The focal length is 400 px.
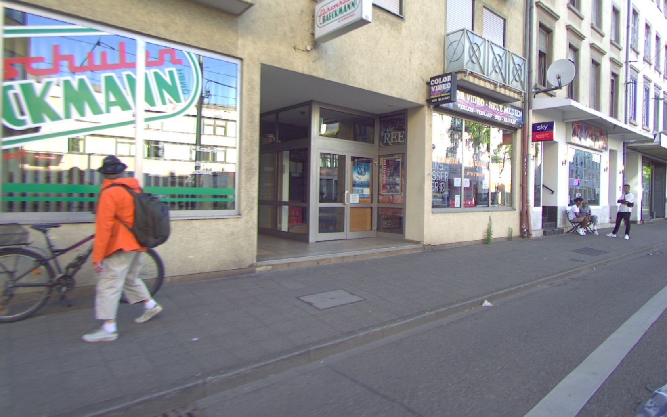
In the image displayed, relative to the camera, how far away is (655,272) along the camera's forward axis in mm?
7775

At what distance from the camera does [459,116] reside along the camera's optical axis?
10238 mm

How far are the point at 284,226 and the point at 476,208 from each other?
4889 mm

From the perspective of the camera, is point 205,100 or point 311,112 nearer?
point 205,100

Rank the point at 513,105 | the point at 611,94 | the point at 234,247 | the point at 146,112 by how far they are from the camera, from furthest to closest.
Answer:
the point at 611,94 → the point at 513,105 → the point at 234,247 → the point at 146,112

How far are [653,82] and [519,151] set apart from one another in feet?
52.3

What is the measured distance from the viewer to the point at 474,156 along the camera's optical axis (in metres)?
10.9

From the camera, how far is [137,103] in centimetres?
525

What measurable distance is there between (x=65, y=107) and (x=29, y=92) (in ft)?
1.14

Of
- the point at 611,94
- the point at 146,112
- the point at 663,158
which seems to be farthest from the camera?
the point at 663,158

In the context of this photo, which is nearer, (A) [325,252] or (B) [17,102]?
(B) [17,102]

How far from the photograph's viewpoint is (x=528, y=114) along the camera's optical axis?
462 inches

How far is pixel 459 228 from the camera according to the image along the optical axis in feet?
32.1

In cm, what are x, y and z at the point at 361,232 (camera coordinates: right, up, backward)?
(68, -56, -978)

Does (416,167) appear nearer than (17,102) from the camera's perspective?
No

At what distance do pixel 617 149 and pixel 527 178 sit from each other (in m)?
9.60

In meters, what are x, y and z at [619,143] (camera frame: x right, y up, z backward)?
(12.89, 2.82, -17.57)

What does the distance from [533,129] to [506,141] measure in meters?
0.99

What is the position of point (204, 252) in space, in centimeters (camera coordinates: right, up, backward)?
(-182, -60, -579)

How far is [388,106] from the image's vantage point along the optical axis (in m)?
9.42

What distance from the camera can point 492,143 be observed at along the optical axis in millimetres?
11032

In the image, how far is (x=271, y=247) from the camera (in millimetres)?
7617

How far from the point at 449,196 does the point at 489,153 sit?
2215 mm
